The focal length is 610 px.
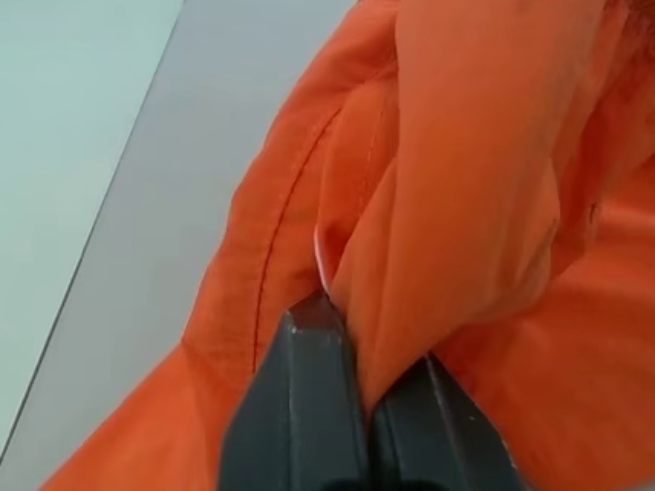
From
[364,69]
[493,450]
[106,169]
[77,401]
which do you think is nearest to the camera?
[493,450]

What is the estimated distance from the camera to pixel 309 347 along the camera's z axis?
70 millimetres

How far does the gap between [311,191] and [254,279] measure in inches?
0.73

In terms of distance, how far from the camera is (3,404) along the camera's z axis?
0.924ft

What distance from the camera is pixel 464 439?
65mm

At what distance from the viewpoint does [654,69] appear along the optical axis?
0.11 metres

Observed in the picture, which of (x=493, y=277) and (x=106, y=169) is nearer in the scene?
(x=493, y=277)

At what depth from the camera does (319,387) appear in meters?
0.07

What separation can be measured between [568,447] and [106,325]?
226mm

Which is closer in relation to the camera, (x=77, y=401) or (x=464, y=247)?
(x=464, y=247)

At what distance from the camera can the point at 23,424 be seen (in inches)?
10.73

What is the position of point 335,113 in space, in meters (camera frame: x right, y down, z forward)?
(0.001, -0.024, 0.111)

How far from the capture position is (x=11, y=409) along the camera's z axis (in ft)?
0.92

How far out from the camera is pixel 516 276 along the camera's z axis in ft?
0.25

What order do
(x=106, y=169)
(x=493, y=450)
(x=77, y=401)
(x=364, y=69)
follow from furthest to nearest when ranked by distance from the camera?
(x=106, y=169), (x=77, y=401), (x=364, y=69), (x=493, y=450)

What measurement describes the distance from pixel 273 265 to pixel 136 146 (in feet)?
1.14

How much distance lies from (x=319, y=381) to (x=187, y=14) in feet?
1.83

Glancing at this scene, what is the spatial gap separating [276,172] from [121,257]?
0.26 metres

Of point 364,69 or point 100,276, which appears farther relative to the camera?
point 100,276

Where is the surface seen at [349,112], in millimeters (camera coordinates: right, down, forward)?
(4, -23, 109)

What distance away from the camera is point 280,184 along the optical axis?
0.11 m

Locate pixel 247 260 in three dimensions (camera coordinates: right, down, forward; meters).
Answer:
(-0.015, 0.003, 0.109)

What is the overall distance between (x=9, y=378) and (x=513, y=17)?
0.30 meters
